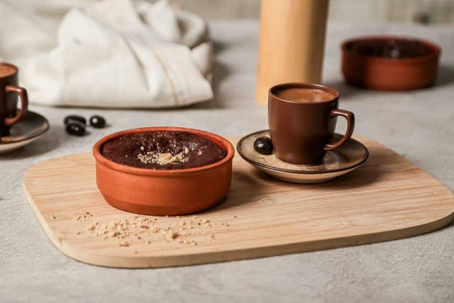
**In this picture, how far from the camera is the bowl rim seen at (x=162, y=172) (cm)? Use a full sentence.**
Judging by eye, the bowl rim seen at (x=162, y=172) is 71.5 centimetres from the camera.

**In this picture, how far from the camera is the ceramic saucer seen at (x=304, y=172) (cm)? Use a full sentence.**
Judging by eye, the ceramic saucer seen at (x=304, y=172) is 78.1 centimetres from the camera.

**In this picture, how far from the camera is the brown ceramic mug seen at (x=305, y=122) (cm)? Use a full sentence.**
Judging by eye, the brown ceramic mug seen at (x=305, y=122) is 78.6 centimetres from the camera.

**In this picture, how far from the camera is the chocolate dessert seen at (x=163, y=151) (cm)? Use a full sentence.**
Judging by eye, the chocolate dessert seen at (x=163, y=151) is 78.2 centimetres from the camera.

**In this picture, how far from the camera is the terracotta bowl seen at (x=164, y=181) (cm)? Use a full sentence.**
Judging by eye, the terracotta bowl seen at (x=164, y=181) is 71.9 centimetres from the camera.

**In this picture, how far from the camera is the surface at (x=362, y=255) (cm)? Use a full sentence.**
Judging by eye, the surface at (x=362, y=255) is 70.8 centimetres from the camera.

